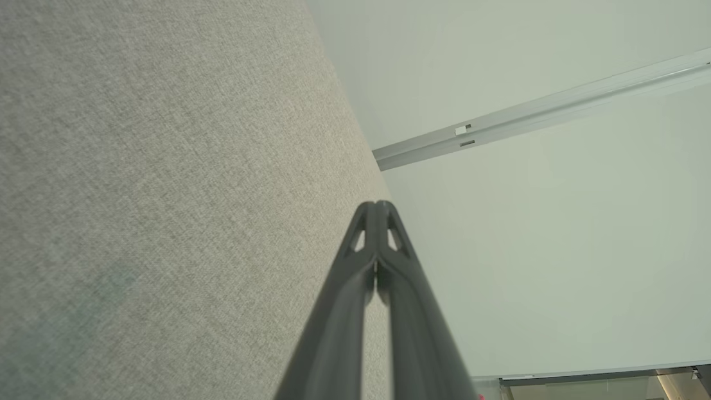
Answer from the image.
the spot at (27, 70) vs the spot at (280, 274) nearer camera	spot at (27, 70)
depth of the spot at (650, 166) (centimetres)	63.9
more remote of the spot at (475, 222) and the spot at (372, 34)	spot at (475, 222)
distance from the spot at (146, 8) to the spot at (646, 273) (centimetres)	112.5
